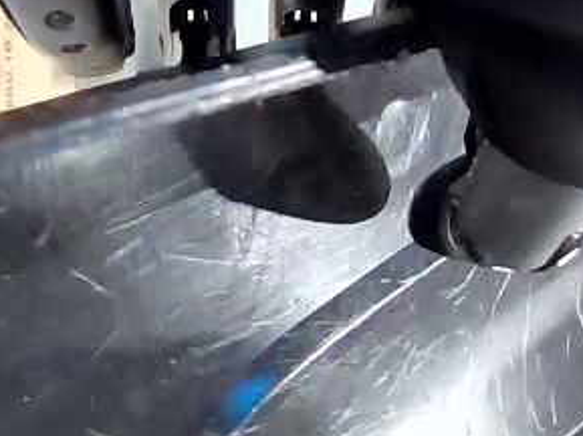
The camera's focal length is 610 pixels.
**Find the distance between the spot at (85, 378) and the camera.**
Around 0.137 meters.

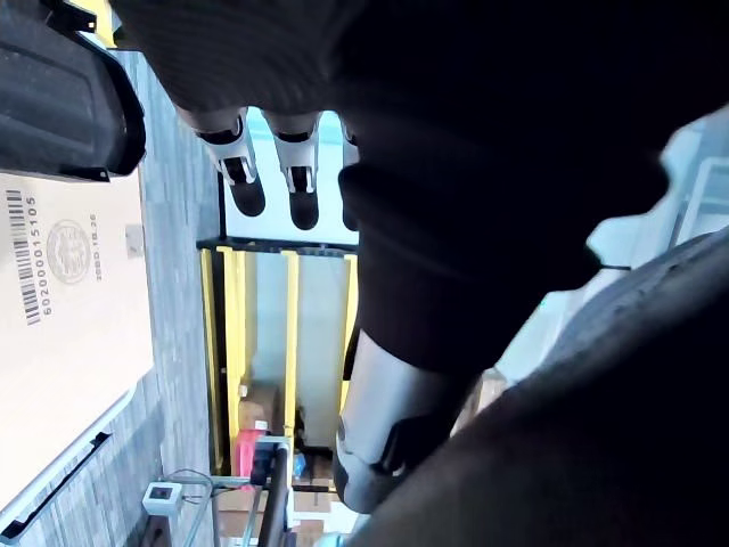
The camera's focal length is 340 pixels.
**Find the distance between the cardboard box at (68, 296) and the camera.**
Around 0.357 meters.

